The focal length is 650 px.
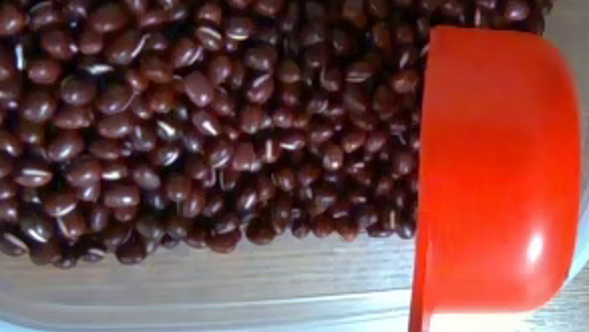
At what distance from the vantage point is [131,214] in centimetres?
16.1

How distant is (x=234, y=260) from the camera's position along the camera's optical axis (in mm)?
222

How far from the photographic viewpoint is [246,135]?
164 mm

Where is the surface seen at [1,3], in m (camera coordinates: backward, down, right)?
(-0.139, -0.032, -0.055)

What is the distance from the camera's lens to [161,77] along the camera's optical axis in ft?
0.49

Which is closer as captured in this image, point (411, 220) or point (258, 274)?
point (411, 220)

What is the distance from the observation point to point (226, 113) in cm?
15.9

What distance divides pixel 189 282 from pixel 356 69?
0.327 ft

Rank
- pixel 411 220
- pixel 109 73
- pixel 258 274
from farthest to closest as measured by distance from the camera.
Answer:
1. pixel 258 274
2. pixel 411 220
3. pixel 109 73

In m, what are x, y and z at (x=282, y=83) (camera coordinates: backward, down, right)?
(-0.161, -0.020, -0.002)

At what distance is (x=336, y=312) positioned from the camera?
23.3 centimetres

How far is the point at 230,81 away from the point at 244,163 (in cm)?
2.0

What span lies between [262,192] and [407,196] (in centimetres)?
3.8

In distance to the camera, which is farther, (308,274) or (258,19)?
(308,274)

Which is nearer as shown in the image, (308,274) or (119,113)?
(119,113)

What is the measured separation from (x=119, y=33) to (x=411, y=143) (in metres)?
0.07

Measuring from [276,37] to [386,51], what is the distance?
0.03 metres

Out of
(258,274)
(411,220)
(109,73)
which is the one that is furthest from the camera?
(258,274)

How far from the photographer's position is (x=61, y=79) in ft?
0.48

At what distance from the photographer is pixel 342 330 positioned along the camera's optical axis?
0.23 meters

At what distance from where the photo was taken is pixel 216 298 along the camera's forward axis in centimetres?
22.6

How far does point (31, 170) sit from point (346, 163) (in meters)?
0.07

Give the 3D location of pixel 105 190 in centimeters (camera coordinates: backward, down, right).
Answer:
(-15.7, 0.5, -4.1)
